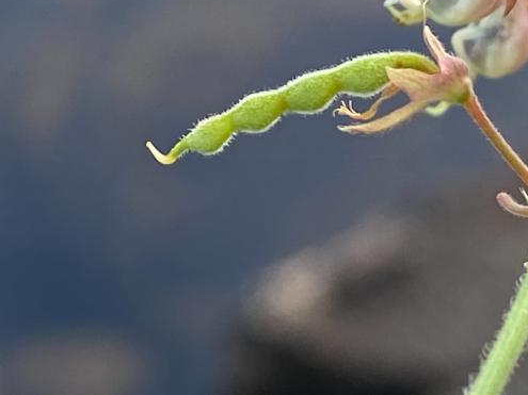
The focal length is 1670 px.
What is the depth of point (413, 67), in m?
0.10
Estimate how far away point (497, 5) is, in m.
0.11
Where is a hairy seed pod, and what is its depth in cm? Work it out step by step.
Pixel: (294, 101)
Edge pixels: (152, 152), (420, 54)
Span in pixels = √((420 - 152)² + (152 - 54)²) = 285 px
Actual span ≈ 1.7 cm
Depth = focal length × actual span / span in pixels = 1670 × 1.7 / 285 = 10.0 cm
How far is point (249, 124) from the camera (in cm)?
10.1
